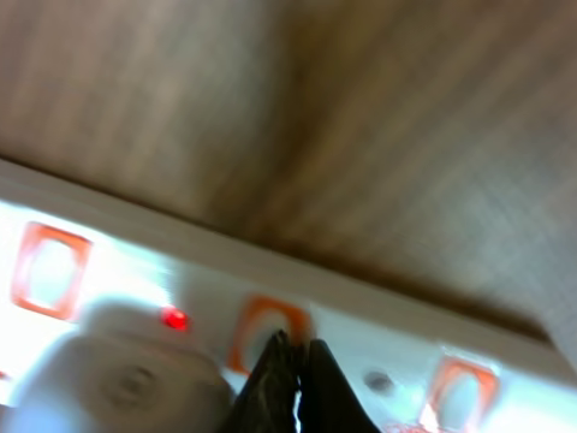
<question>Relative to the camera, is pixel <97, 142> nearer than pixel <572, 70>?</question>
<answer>No.</answer>
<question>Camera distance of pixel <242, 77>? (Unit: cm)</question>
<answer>9.4 centimeters.</answer>
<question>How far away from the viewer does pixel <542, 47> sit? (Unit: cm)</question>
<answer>8.4 centimeters.</answer>
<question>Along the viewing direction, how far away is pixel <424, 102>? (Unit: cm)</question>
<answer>9.2 centimeters.</answer>
